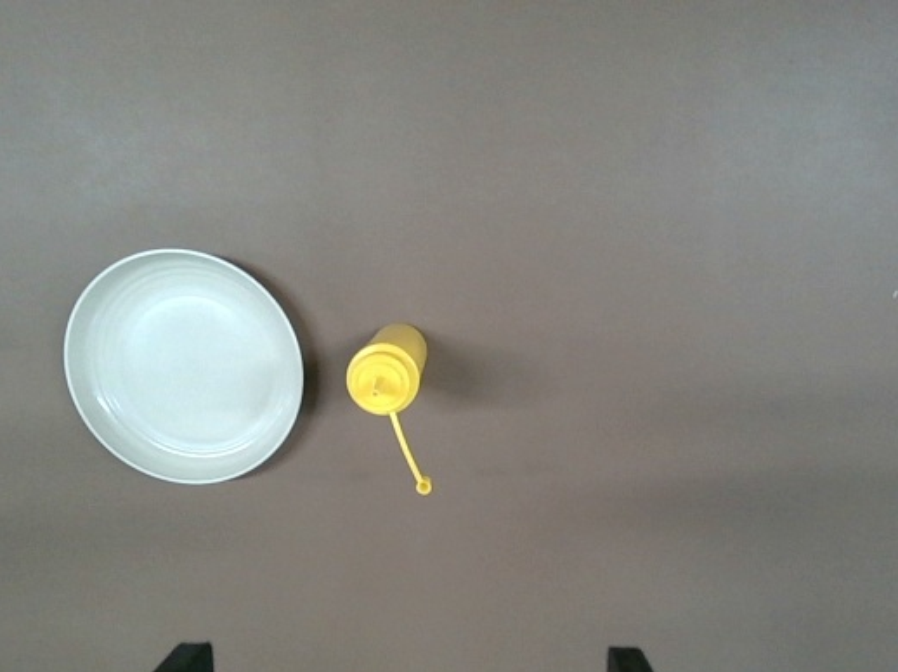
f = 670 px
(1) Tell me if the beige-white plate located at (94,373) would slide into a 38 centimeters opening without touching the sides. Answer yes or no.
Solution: Yes.
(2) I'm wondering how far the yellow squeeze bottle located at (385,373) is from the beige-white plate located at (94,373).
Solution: About 30.0 centimeters.
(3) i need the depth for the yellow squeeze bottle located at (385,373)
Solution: About 42.6 centimeters.
